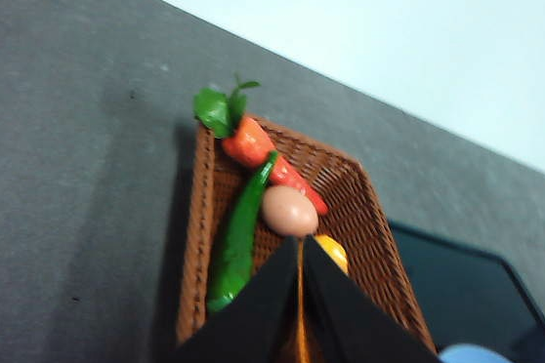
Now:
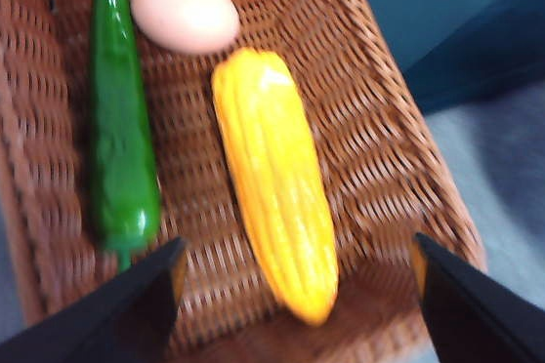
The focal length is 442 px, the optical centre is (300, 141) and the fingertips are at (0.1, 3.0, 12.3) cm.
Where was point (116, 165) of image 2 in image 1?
[236, 262]
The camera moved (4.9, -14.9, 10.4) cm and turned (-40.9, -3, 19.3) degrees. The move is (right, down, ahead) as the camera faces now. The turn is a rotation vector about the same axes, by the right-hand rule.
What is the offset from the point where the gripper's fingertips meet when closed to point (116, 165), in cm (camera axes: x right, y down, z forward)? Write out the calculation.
Match in image 1: (236, 262)
Lens distortion: small
Corrected for the turn = (236, 262) rotated by (40.9, 3, -19.3) degrees = (246, -52)
Shift in y = -52 - 165 = -217 px
Pixels from centre = -52 - 141 = -193 px
Depth = (focal length · move down - pixels from centre · move ahead) / shift = (442 · (-14.9) - (-193) · 10.4) / (-217) = (-6585.8 - (-2007.2)) / (-217) = -4578.6 / (-217) = 21.1 cm
Right of the camera = (x - centre x) · depth / focal length = (116 - 300) · 21.1 / 442 = -8.8 cm
Down from the camera = (y - centre y) · depth / focal length = (165 - 141) · 21.1 / 442 = 1.1 cm
From the fingertips = (right, down, depth) - fingertips = (-8.8, 1.1, 21.1) - (0.1, 3.0, 12.3) = (-8.9, -1.9, 8.8) cm
Would the fingertips close on that exact spot? no
